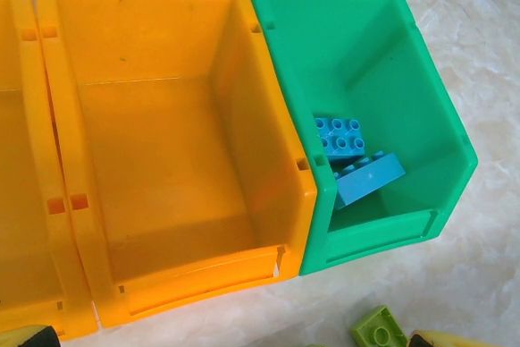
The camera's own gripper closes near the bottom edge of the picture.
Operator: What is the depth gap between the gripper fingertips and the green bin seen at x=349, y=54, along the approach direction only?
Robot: approx. 10 in
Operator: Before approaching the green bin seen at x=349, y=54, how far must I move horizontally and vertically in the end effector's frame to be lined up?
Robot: right 4 in, up 3 in
